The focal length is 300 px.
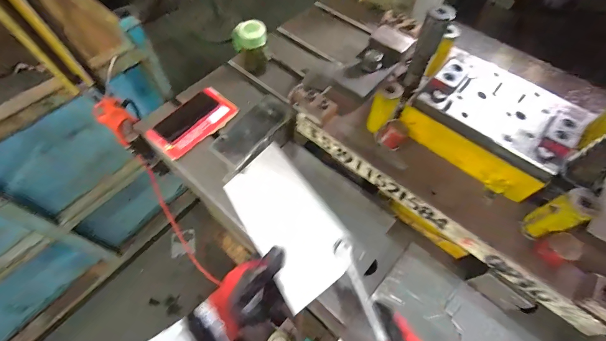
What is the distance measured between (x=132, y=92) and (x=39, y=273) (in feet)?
2.599

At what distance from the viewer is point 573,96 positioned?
1.067 metres

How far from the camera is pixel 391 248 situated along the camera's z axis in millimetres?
568

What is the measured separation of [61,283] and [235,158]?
127.4 centimetres

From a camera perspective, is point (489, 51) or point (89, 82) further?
point (489, 51)

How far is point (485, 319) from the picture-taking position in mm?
520

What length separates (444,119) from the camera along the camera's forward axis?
1.574 feet

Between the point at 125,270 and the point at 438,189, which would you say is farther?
the point at 125,270

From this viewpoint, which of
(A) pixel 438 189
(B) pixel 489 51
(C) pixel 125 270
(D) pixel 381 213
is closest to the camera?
(A) pixel 438 189

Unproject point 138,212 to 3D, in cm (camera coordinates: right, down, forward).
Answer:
(-78.6, 19.9, 141.4)

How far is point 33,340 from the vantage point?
1.317 m

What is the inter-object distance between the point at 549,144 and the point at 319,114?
0.361 metres

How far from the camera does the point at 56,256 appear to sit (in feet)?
3.724

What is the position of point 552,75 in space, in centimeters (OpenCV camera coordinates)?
(97.6, -37.1, 115.5)

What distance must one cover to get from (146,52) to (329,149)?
73.0 centimetres

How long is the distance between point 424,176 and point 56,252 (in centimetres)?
133.2

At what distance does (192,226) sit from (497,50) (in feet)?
5.488

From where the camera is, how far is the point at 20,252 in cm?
100.7

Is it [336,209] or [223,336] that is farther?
[336,209]

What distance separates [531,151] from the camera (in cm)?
43.6

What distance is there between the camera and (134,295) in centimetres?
154.3

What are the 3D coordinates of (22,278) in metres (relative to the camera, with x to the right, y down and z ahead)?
(-1.014, 0.392, 1.069)

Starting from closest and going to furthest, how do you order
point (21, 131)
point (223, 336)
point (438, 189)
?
point (223, 336) → point (438, 189) → point (21, 131)
